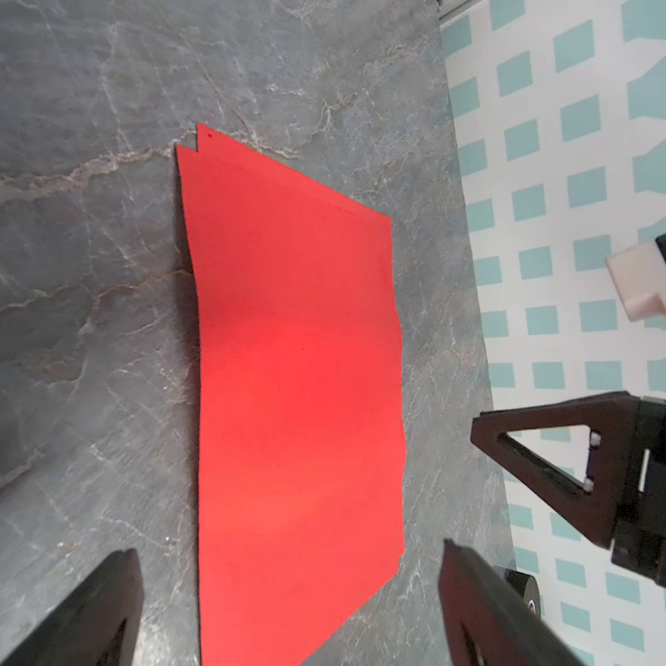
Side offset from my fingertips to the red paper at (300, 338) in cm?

Right: 0.8 cm

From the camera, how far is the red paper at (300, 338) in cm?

19.8 cm

